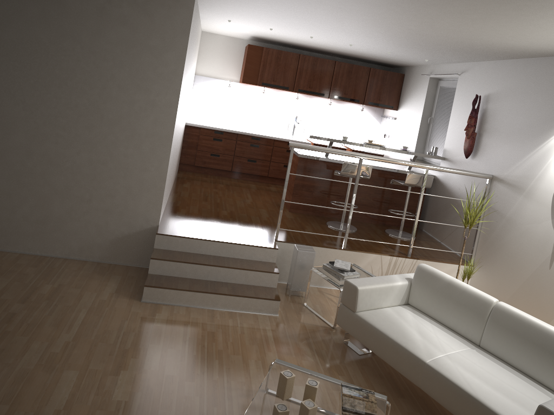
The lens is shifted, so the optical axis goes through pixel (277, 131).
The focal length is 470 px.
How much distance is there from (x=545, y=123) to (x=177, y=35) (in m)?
3.67

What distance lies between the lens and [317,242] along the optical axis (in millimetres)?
5150

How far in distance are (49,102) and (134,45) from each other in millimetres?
975

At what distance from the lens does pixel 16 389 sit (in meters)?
2.78

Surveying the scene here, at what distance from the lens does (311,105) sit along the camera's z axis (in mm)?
8551

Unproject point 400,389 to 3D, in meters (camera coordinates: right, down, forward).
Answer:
(0.90, 1.89, 3.46)

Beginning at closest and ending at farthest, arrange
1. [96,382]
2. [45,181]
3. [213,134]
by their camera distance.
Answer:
1. [96,382]
2. [45,181]
3. [213,134]

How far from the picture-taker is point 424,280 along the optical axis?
4.00 metres

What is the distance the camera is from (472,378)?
3.03m

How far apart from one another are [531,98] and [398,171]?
205 cm

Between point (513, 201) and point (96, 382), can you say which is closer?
point (96, 382)

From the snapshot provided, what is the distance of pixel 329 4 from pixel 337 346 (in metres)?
2.88

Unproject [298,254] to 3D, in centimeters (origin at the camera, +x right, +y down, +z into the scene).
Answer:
(21, 122, 470)

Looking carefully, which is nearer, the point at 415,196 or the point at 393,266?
the point at 393,266

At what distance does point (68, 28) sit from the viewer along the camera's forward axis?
447 centimetres

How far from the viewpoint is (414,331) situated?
11.6ft

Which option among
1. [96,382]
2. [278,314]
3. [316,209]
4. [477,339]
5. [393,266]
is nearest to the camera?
[96,382]

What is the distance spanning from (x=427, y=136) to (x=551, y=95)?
274 centimetres

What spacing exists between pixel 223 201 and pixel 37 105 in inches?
103

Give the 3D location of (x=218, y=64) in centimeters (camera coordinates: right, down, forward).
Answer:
(-102, -117, 826)

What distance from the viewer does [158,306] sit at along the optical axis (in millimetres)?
4065

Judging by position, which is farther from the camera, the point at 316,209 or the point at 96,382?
the point at 316,209

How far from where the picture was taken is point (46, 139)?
4.55 meters
